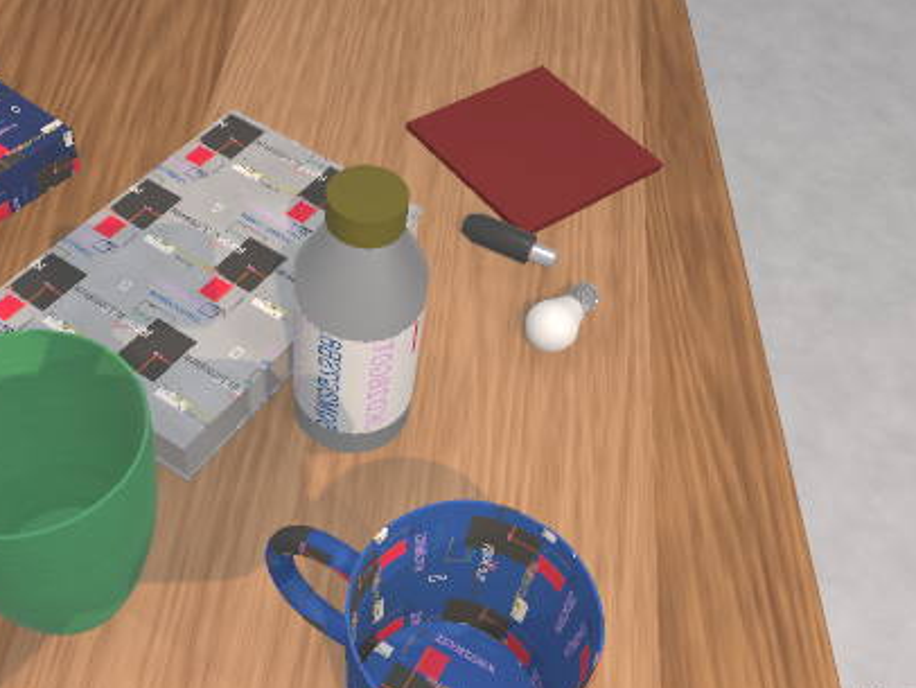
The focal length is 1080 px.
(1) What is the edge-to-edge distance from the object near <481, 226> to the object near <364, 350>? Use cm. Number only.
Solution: 9.1
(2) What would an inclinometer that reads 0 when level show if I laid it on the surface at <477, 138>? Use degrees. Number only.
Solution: 0
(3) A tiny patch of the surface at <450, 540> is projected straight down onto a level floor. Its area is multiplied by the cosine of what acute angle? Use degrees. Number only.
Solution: 87
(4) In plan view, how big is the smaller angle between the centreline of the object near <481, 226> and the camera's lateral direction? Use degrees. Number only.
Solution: 25
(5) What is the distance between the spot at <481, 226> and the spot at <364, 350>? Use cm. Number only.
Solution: 15.4
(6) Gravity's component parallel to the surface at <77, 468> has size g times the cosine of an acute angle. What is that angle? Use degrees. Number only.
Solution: 13
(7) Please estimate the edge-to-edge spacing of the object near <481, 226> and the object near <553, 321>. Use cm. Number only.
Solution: 2.1
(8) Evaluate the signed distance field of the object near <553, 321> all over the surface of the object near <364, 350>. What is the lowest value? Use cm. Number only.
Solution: 6.3
